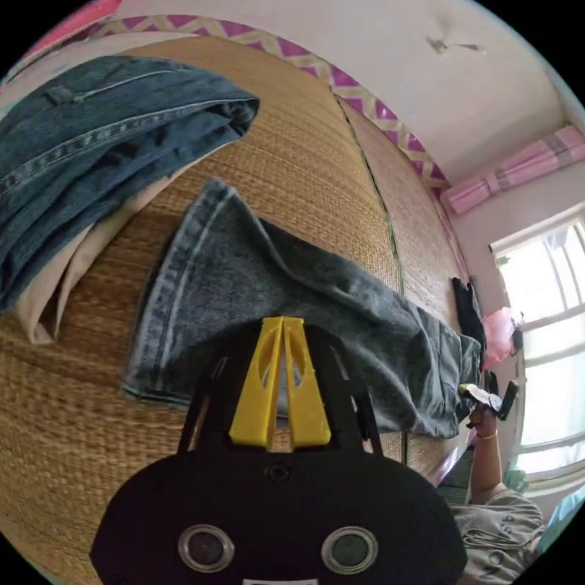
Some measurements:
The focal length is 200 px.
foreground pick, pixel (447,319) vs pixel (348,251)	pixel (348,251)
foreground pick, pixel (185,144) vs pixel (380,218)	pixel (185,144)
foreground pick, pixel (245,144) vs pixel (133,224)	pixel (133,224)
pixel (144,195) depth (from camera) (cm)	19.5
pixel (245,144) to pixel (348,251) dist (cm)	29.5
